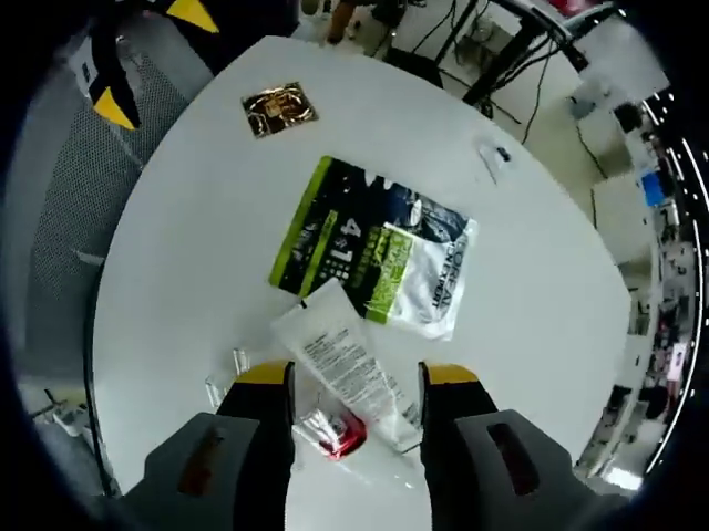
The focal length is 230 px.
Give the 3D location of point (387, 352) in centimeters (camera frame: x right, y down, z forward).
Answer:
(2.6, 7.7, 18.7)

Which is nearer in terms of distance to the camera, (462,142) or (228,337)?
(228,337)

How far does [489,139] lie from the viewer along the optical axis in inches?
9.27

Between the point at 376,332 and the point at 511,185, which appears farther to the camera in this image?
the point at 511,185

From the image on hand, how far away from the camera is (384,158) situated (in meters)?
0.203

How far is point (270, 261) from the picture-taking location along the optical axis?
0.177m

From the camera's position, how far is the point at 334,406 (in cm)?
16.6

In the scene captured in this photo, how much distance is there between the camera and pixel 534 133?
141.1cm

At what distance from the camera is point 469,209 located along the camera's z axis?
0.707ft

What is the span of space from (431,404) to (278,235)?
0.159 m

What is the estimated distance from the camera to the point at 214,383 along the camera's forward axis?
0.157 m

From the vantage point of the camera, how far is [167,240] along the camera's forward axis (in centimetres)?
16.0

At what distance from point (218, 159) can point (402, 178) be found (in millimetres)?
173

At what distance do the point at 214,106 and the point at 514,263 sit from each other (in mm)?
376

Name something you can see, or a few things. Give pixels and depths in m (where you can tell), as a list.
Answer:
- clear bottles [225,376]
- green-and-black pouch [378,249]: 0.193 m
- white tube [349,365]: 0.181 m
- gold foil packet [276,107]: 0.187 m

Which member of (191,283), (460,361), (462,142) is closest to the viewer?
(191,283)

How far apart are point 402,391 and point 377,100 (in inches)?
11.57

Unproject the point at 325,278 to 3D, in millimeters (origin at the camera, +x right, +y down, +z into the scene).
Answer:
(-24, 13, 183)
